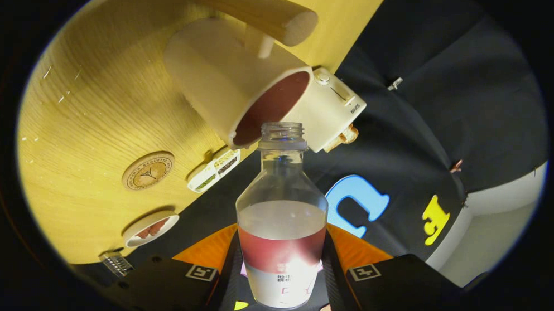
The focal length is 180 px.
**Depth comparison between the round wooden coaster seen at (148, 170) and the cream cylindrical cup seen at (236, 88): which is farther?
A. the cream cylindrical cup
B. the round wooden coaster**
B. the round wooden coaster

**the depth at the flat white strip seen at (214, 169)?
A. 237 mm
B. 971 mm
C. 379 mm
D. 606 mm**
C. 379 mm

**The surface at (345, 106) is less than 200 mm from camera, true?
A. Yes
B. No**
B. No

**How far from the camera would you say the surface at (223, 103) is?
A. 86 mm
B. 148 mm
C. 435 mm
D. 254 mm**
A. 86 mm

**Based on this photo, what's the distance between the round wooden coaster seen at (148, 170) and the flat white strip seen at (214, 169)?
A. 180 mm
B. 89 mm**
A. 180 mm

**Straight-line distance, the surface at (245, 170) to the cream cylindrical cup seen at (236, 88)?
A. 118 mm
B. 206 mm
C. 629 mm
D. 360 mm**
C. 629 mm

